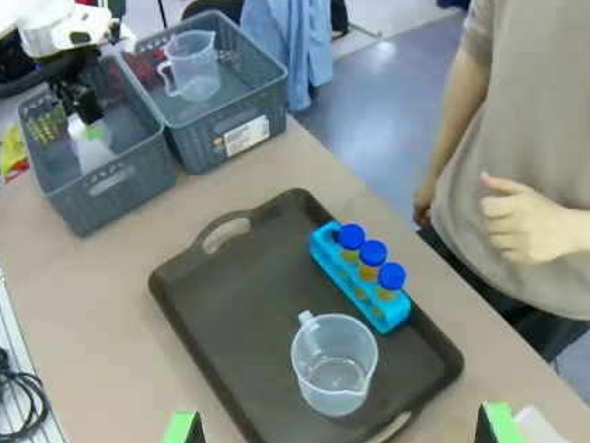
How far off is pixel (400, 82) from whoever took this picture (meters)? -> approximately 2.442 m
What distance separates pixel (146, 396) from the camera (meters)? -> approximately 0.648 m
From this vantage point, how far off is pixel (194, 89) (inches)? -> approximately 38.2 in
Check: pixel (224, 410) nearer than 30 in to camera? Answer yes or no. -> yes
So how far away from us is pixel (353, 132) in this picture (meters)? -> approximately 2.238 m
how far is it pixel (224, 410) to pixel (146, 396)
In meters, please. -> approximately 0.128 m
